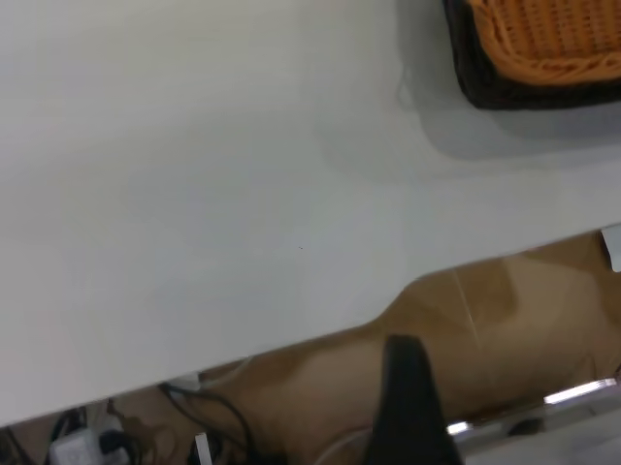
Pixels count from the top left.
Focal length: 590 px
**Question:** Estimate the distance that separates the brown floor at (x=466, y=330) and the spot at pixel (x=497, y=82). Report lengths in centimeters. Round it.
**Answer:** 87

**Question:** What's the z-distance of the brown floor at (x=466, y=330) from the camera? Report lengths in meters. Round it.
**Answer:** 1.24

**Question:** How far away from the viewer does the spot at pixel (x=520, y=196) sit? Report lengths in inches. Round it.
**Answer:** 20

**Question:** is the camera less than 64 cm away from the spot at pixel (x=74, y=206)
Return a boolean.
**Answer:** true

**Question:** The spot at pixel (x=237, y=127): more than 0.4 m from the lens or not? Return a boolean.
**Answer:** true

